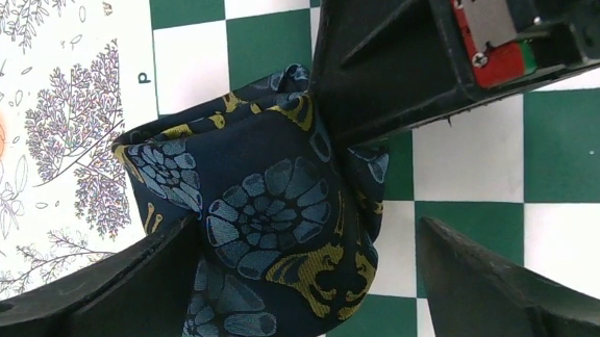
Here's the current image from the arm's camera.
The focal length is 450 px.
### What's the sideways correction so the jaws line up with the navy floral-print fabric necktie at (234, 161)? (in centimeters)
Left by 1.9 centimeters

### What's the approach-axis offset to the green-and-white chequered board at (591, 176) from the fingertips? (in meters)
Approximately 0.011 meters

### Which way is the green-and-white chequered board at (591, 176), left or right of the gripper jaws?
Right

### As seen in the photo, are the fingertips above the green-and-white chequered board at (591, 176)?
No

